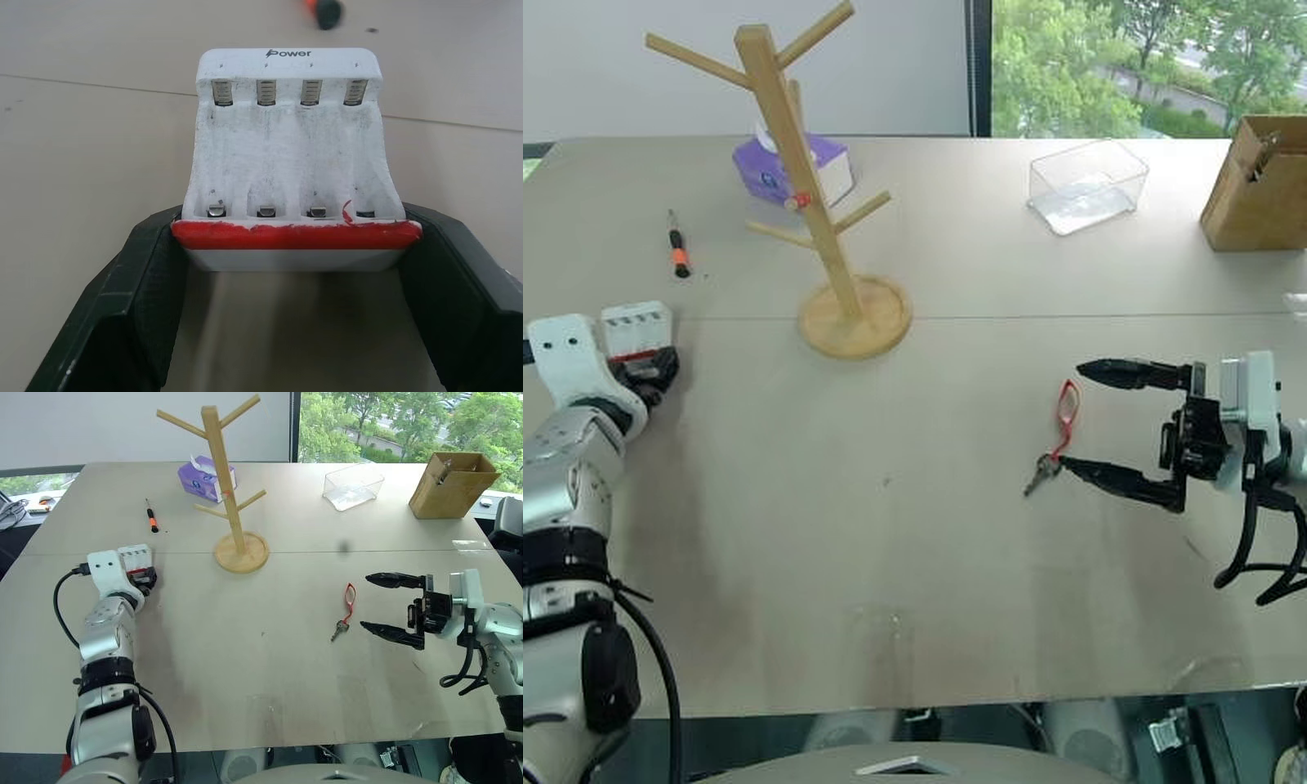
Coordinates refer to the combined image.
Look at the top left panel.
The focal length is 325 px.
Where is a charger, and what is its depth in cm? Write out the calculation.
Pixel: (290, 156)
Opposite edges: (295, 48), (297, 270)
Size in pixels = sqrt((297 - 295)^2 + (270 - 48)^2) = 222 px
True size: about 6.6 cm
Distance from the camera = focal length * true size / size in pixels = 325 * 6.6 / 222 = 9.7 cm
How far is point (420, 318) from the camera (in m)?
0.074
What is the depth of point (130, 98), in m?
0.138
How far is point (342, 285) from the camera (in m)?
0.092
